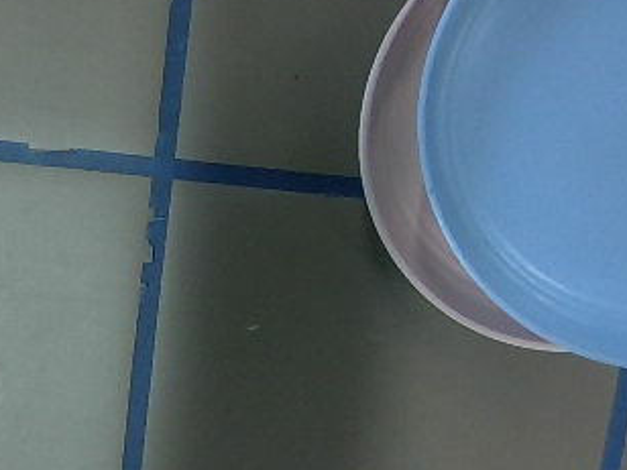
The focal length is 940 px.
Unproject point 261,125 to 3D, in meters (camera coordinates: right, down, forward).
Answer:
(-0.025, -0.052, 0.444)

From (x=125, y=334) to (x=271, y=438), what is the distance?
0.299 feet

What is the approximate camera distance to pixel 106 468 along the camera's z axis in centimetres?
46.8

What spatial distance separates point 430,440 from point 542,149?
0.176 meters

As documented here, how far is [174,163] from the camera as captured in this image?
1.451ft

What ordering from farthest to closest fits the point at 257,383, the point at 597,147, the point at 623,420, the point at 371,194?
the point at 623,420
the point at 257,383
the point at 371,194
the point at 597,147

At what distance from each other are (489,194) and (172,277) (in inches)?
6.22

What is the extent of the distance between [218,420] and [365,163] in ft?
0.492

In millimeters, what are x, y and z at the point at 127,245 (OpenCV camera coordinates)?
(-89, 5, 447)

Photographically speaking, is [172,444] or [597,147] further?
[172,444]

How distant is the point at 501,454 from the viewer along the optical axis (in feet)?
1.625

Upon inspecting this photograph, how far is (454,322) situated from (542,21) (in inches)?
6.48

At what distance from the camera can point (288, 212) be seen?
455 mm

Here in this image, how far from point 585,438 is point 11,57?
1.116 ft

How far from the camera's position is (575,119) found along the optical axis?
381mm

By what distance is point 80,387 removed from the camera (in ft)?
1.502

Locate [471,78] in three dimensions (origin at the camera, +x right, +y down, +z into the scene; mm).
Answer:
(60, -61, 374)

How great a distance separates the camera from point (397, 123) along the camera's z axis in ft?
1.424

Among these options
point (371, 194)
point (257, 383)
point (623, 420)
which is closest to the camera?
point (371, 194)

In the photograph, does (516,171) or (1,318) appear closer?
(516,171)

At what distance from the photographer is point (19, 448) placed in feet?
1.507

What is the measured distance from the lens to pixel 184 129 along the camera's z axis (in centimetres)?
43.9
